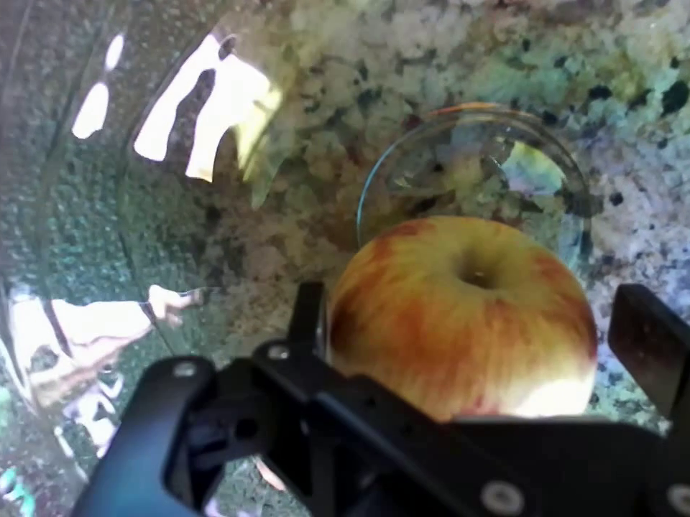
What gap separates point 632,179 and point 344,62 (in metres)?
0.116

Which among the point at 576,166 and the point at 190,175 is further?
the point at 190,175

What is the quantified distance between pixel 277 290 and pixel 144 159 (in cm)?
7.6

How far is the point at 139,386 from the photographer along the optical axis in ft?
0.344

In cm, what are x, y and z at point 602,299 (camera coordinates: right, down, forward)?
(10.4, 1.6, 20.7)

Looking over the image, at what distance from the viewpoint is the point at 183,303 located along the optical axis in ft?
0.766

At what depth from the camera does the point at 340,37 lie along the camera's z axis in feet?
0.633

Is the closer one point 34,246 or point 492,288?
point 492,288

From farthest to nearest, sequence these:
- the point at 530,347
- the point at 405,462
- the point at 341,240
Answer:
the point at 341,240 > the point at 530,347 > the point at 405,462

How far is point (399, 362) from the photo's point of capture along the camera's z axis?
0.442 ft

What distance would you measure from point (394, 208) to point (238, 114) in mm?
71

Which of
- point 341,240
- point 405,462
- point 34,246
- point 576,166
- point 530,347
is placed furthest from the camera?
point 34,246

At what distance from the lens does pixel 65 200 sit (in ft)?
0.750

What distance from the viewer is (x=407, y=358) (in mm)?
134

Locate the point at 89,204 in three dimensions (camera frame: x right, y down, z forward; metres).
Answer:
(-0.107, -0.023, 0.228)

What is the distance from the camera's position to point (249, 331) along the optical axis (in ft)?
0.762

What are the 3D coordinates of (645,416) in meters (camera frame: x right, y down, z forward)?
(0.128, 0.067, 0.218)

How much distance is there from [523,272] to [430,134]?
0.234 feet

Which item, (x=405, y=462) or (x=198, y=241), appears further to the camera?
(x=198, y=241)

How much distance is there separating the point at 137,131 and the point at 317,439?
166 millimetres

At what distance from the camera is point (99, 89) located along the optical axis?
0.699ft

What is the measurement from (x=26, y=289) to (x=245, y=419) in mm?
177

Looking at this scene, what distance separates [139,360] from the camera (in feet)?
0.804
